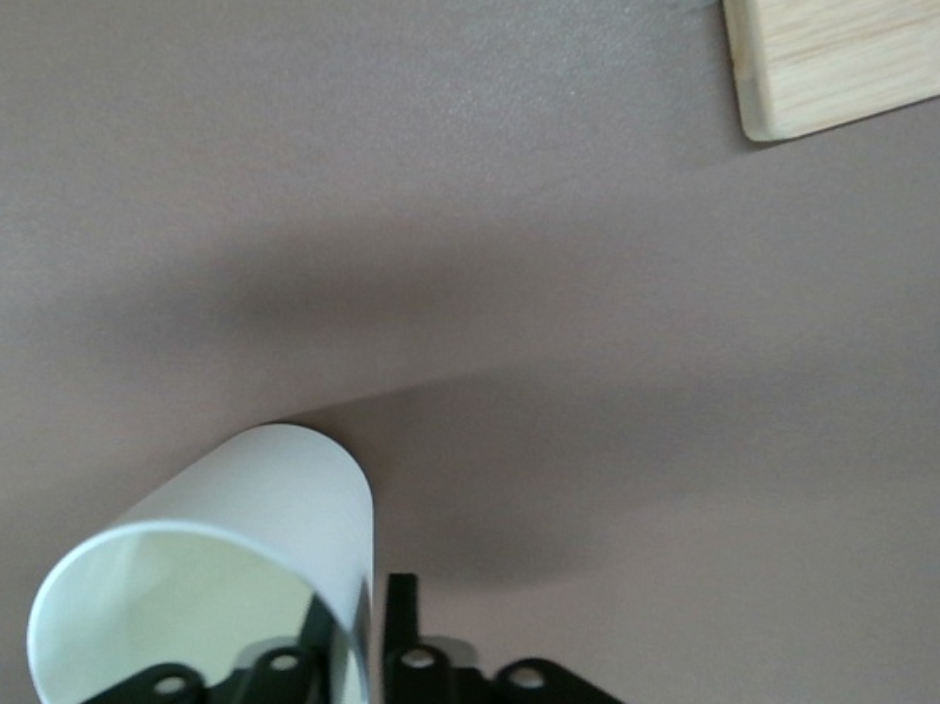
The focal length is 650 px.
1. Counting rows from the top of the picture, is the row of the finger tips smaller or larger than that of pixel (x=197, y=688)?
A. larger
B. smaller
B.
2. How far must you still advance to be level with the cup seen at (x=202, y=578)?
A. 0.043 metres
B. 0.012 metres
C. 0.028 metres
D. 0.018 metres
C.
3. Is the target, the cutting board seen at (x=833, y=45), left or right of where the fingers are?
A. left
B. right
B.
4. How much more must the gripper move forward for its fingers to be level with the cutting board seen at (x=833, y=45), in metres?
0.008 metres
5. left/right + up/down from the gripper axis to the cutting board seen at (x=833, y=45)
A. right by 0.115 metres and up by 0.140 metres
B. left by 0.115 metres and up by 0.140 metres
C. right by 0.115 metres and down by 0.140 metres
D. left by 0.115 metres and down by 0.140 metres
A.
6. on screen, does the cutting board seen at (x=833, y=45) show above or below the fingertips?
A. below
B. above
B.
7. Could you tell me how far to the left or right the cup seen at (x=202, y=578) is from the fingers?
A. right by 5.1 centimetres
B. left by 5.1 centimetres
B.
